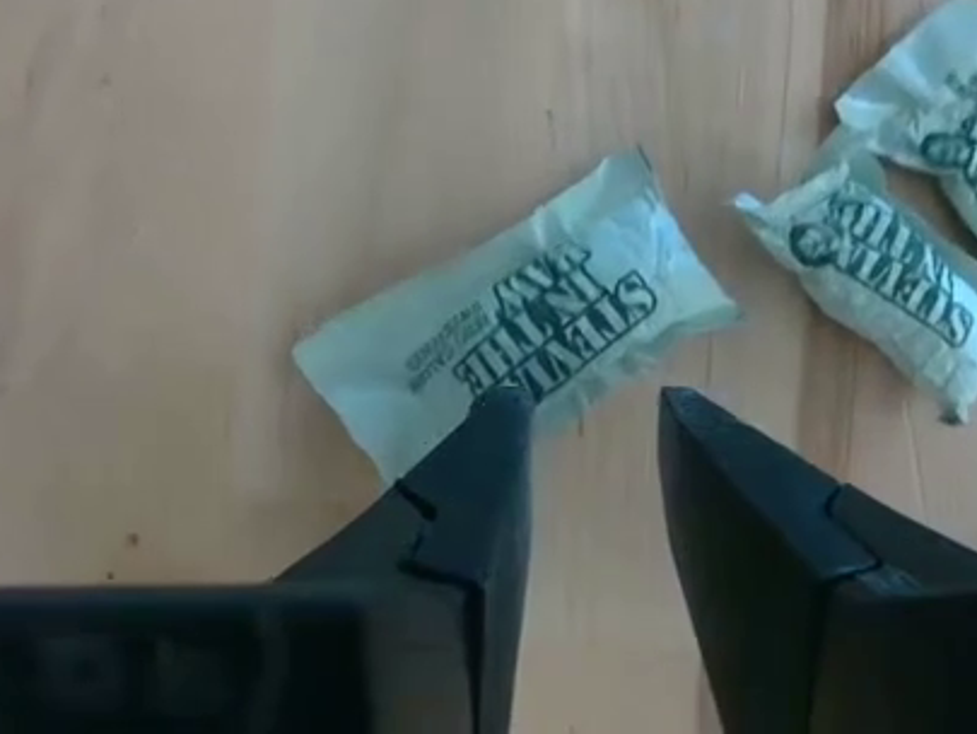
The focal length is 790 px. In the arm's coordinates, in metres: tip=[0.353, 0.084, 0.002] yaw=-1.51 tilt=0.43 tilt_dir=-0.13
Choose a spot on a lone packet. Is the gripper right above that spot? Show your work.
Lone packet: at (447, 387)
Spot straight below the gripper: (597, 421)
Offset right in the picture ≈ -0.023 m
Offset up in the picture ≈ 0.005 m
Picture right, in the arm's axes = (cos(yaw), sin(yaw)) = (cos(-1.51), sin(-1.51)) = (0.061, -0.998)
Picture up, in the arm's axes = (-sin(yaw), cos(yaw)) = (0.998, 0.061)
Move = offset right × picture right + offset up × picture up = -0.023 × (0.061, -0.998) + 0.005 × (0.998, 0.061) = (0.004, 0.023) m
Target = tip + move = (0.353, 0.084) + (0.004, 0.023) = (0.357, 0.107) m
Length of the move = √(0.004² + 0.023²) = 0.023 m
Lined up (within 0.02 m)? 0.023 ≥ 0.02, so no
